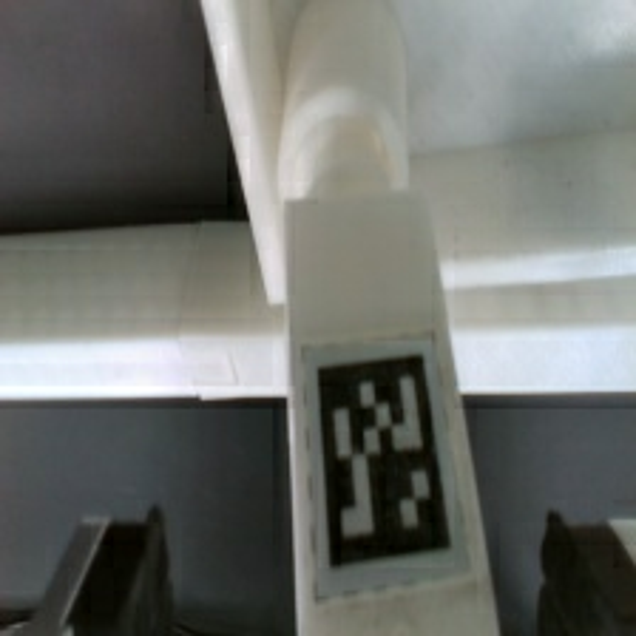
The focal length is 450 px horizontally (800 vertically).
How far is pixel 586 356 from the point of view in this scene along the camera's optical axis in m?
0.138

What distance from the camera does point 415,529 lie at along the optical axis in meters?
0.075

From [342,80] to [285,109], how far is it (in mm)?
16

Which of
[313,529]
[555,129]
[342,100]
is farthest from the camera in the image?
[555,129]

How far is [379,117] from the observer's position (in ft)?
0.352

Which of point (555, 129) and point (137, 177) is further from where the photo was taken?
point (137, 177)

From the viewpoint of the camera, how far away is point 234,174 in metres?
0.155

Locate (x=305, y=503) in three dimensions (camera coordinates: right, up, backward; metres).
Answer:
(-0.003, -0.018, -0.075)

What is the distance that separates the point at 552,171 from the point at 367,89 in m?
0.062

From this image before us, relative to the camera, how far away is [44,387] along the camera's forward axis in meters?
0.165

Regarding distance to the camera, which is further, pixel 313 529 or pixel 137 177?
pixel 137 177

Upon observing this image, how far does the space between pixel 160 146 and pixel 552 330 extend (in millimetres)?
129

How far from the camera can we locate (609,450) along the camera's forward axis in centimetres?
22.6

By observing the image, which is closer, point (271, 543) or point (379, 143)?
point (379, 143)

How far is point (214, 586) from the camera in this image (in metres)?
0.353

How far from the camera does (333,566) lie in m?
0.073

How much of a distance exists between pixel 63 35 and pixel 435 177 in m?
0.115

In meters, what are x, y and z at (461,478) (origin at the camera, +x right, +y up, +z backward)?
(0.024, -0.016, -0.079)

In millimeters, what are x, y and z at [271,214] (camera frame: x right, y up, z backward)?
(-13, 14, -117)

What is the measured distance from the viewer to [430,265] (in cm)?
9.2

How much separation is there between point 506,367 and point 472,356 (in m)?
0.011

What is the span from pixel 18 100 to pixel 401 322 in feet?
0.438

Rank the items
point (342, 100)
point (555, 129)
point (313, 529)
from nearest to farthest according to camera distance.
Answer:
point (313, 529), point (342, 100), point (555, 129)
